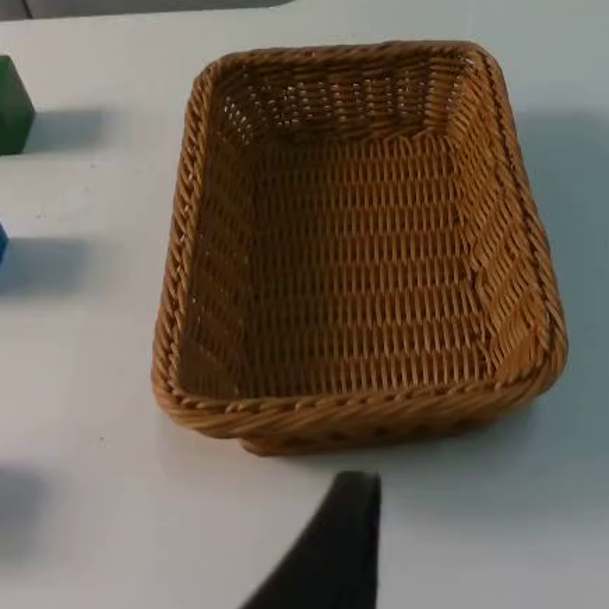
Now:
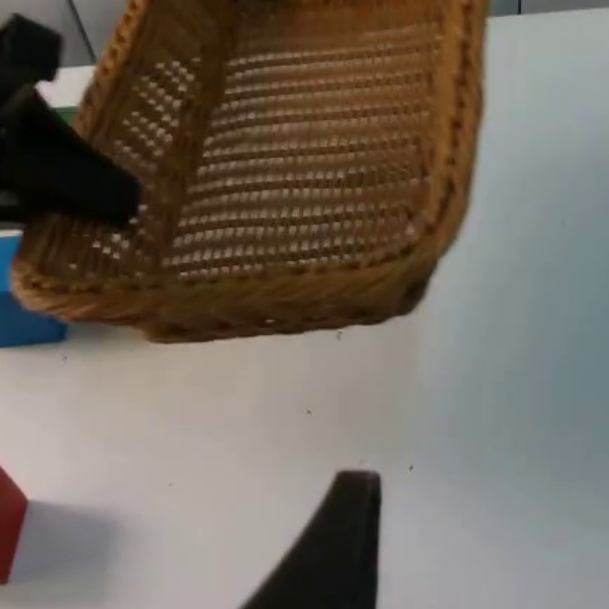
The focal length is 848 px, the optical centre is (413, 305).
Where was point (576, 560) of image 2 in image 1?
[518, 508]
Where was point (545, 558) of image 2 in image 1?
[487, 506]
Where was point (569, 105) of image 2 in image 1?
[518, 66]
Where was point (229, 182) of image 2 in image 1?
moved
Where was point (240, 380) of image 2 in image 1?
hidden
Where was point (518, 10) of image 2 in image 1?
out of view
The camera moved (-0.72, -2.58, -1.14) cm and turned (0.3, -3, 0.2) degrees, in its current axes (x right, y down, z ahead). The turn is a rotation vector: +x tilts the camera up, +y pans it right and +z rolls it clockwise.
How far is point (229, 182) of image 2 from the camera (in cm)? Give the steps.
Match in image 1: it moved, so can't triangulate
Depth by eye ≈ 45.9 cm
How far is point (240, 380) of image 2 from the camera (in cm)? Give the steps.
Match in image 1: hidden, so can't triangulate
Depth by eye ≈ 52.8 cm
